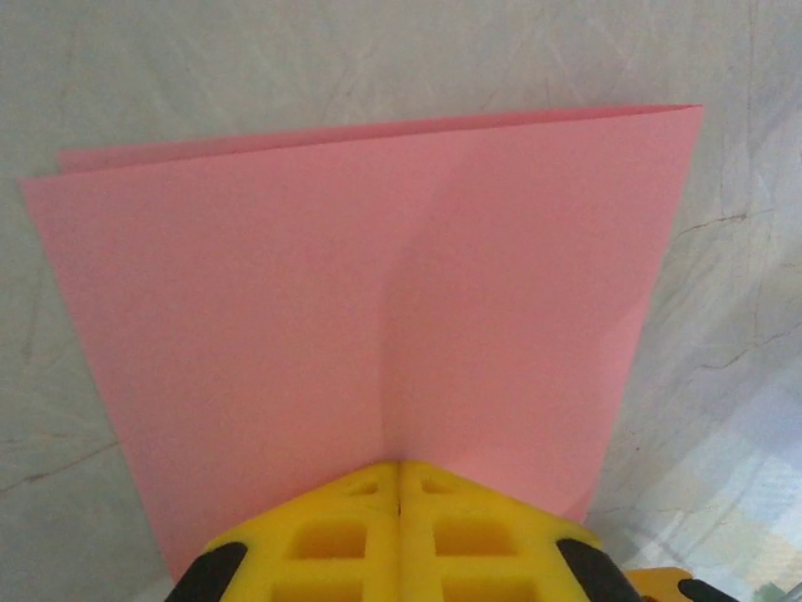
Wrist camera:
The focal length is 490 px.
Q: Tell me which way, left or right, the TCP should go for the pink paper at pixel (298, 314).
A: left
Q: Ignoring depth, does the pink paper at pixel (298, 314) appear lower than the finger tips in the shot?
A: no
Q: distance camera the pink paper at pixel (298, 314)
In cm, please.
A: 6.8
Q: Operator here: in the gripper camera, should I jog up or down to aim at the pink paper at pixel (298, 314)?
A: up
